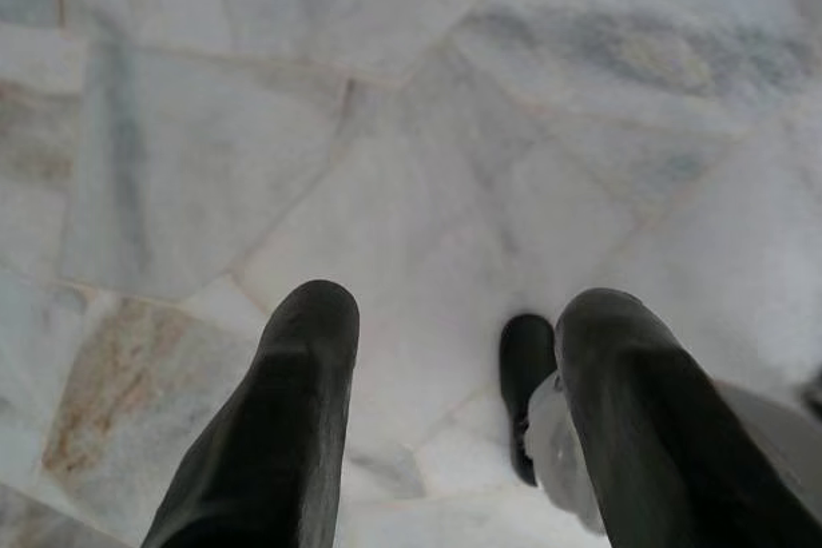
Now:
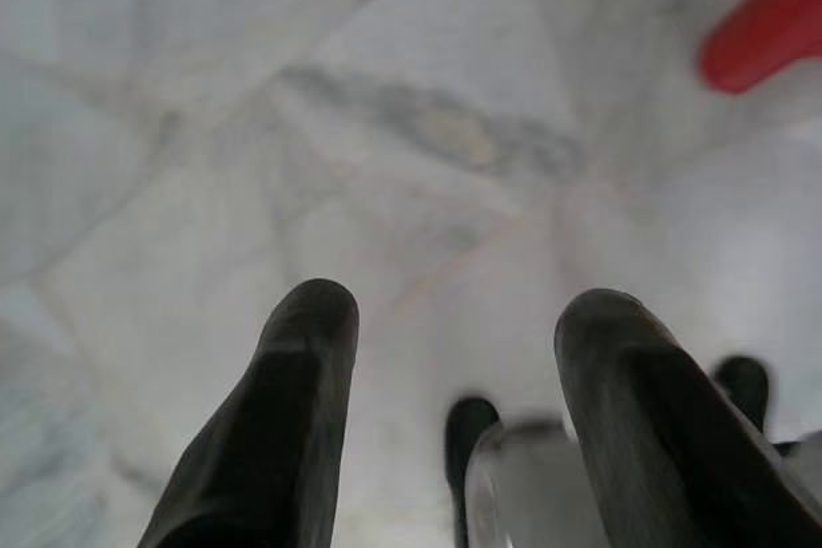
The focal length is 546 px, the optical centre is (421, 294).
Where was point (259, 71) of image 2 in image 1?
[440, 22]
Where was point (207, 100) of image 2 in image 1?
[388, 62]
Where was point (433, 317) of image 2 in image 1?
[664, 256]
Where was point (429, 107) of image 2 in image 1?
[631, 32]
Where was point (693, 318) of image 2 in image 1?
out of view
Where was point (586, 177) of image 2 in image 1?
[817, 80]
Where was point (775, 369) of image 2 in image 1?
out of view
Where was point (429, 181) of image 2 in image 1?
[641, 111]
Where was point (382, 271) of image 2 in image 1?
[603, 215]
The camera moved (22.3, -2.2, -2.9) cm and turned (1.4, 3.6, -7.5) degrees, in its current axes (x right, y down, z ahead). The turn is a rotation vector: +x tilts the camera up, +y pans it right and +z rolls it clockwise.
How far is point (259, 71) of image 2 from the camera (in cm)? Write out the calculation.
Match in image 1: (440, 22)
Lens distortion: small
With the camera's turn undone = (440, 22) rotated by (-1.4, -3.6, 7.5) degrees = (440, 41)
Parallax in x = 440 - 259 = 181 px
Pixels from centre = 440 - 421 = 19 px
Depth = (focal length × move right - pixels from centre × move ahead) / parallax = (546 × 22.3 - 19 × (-2.9)) / 181 = (12175.8 - (-55.1)) / 181 = 12230.9 / 181 = 67.6 cm
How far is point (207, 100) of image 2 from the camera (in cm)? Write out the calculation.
Match in image 1: (388, 62)
Lens distortion: small
With the camera's turn undone = (388, 62) rotated by (-1.4, -3.6, 7.5) degrees = (384, 72)
Parallax in x = 384 - 207 = 177 px
Pixels from centre = 384 - 421 = -37 px
Depth = (focal length × move right - pixels from centre × move ahead) / parallax = (546 × 22.3 - (-37) × (-2.9)) / 177 = (12175.8 - 107.3) / 177 = 12068.5 / 177 = 68.2 cm
